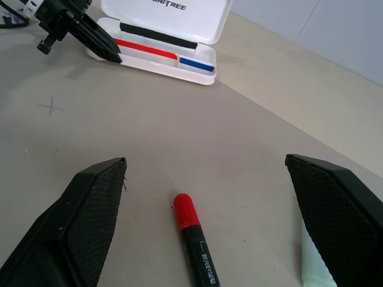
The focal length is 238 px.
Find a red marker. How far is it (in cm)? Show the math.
Location: (194, 239)
Endpoints: (184, 245), (204, 238)
Span in pixels = sqrt((204 - 184)^2 + (245 - 238)^2) = 21 px
True span ≈ 1.7 cm
Distance from the camera = focal length * true span / span in pixels = 238 * 1.7 / 21 = 19.3 cm
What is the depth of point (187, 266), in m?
0.18
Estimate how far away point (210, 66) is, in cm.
37.0
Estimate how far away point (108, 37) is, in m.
0.30
